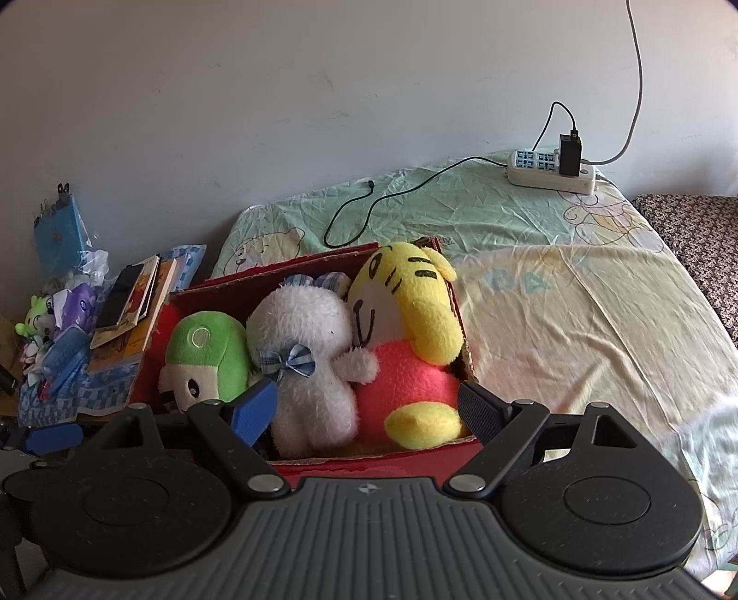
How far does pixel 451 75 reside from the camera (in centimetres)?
53.2

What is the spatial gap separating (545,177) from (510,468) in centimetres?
59.1

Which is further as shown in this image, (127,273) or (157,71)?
(127,273)

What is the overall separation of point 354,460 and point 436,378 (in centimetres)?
7.2

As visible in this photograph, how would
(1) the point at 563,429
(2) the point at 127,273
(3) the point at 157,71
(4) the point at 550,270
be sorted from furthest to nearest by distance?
(2) the point at 127,273 → (3) the point at 157,71 → (4) the point at 550,270 → (1) the point at 563,429

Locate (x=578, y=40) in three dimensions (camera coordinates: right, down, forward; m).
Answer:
(0.421, -0.523, 0.447)

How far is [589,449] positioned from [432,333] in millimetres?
149

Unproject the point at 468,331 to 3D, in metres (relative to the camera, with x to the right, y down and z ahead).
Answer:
(0.111, 0.035, 0.379)

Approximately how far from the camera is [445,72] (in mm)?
528

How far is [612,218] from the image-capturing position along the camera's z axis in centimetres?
45.1

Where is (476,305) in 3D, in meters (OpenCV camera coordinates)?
(0.128, 0.007, 0.402)

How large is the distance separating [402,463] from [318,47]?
62.7 cm

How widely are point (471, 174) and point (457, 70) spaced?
0.685 ft

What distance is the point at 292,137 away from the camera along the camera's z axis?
0.611 m

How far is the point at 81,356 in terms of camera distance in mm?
494

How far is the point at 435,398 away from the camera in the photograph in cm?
20.1

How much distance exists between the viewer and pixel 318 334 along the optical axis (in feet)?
0.726

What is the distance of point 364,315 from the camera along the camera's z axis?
0.247 m

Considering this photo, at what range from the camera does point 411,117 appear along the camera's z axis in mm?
595

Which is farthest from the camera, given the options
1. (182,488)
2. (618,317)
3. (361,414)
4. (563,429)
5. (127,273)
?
(127,273)

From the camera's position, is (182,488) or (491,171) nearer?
(182,488)

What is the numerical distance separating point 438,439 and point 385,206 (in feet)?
1.582

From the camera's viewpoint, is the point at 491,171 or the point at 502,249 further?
the point at 491,171
